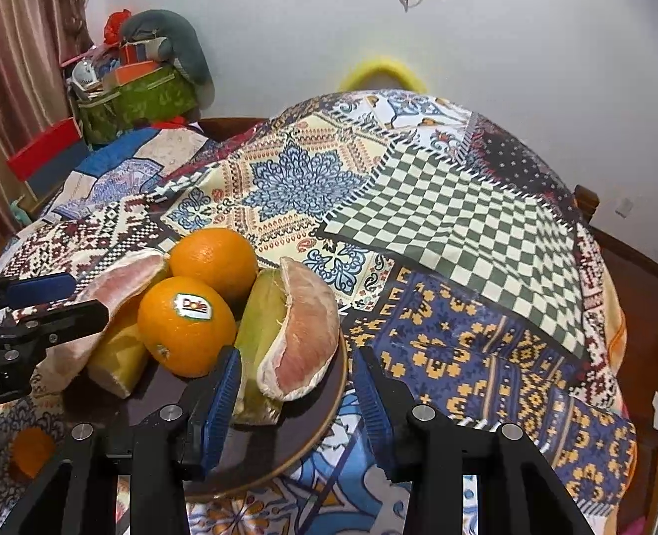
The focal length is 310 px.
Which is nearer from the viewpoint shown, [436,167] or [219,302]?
[219,302]

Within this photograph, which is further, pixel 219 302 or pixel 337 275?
pixel 337 275

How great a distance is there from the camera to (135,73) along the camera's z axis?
3.279ft

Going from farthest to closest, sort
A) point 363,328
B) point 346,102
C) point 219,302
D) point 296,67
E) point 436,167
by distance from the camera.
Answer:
point 296,67, point 346,102, point 436,167, point 363,328, point 219,302

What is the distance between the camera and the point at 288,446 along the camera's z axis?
0.14 metres

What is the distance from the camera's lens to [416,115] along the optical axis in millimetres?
389

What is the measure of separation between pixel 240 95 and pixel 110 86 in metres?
0.66

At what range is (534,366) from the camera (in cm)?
20.4

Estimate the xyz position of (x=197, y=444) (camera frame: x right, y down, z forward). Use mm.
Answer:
(-32, 44, 62)

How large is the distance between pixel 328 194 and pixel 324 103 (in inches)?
8.91

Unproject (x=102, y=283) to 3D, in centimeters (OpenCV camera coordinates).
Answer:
(-14.8, 0.9, 16.1)

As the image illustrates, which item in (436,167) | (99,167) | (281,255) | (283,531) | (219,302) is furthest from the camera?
(99,167)

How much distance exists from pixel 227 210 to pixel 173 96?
1.39 m

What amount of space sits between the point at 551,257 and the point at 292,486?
1.021ft

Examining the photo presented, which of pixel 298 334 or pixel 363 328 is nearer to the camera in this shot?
pixel 298 334

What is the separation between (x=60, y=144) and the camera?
2.193 feet

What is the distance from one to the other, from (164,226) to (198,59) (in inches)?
54.07

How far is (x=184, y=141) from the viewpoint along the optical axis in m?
0.78

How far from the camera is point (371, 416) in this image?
0.08 m

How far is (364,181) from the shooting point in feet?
1.14

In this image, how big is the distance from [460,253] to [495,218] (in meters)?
0.09

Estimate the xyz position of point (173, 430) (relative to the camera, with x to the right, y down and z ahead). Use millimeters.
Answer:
(-39, 42, 63)

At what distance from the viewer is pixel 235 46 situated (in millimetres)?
1131
